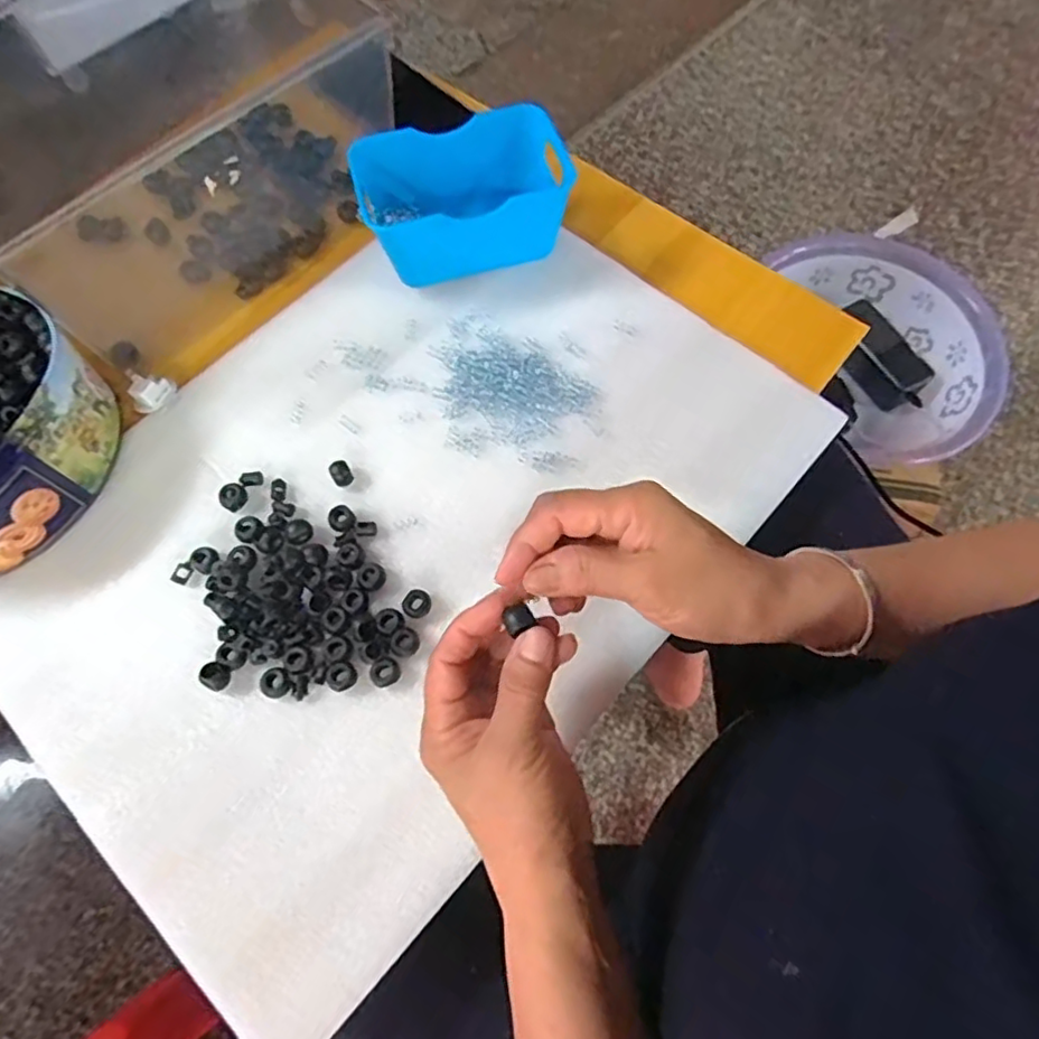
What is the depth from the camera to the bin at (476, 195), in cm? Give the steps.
Opposite edges: (362, 220), (575, 168)
Actual span parallel to the image plane ≈ 16.3 cm
Apparent span = √((575 − 362)² + (220 − 168)²) = 219 px
Focal length ≈ 660 px
Depth = focal length × actual span / apparent span = 660 × 16.3 / 219 = 49.1 cm
